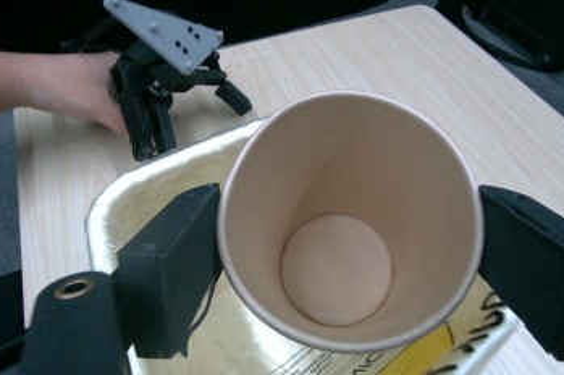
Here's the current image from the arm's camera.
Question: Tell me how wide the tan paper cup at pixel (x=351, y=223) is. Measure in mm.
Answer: Close to 66mm.

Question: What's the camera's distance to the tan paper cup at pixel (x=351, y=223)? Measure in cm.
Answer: It's about 17.0cm away.

